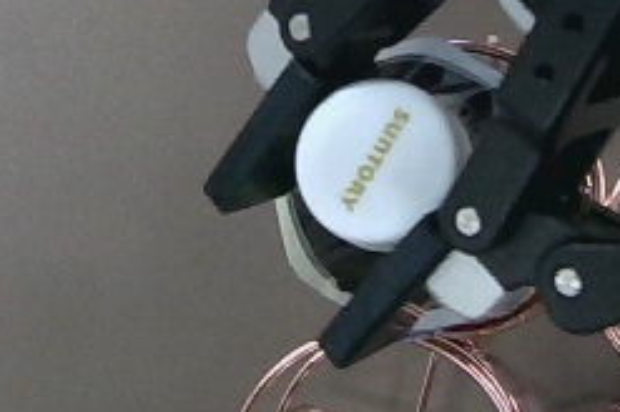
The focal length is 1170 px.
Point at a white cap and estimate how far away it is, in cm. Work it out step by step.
Location: (375, 162)
Edges: (337, 238), (413, 85)
Size in pixels = √((413 − 337)² + (238 − 85)²) = 171 px
Actual size ≈ 3.1 cm
Depth = focal length × actual size / size in pixels = 1170 × 3.1 / 171 = 21.2 cm
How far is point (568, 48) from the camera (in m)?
0.179
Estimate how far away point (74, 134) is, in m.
0.488
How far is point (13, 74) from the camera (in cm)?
49.6
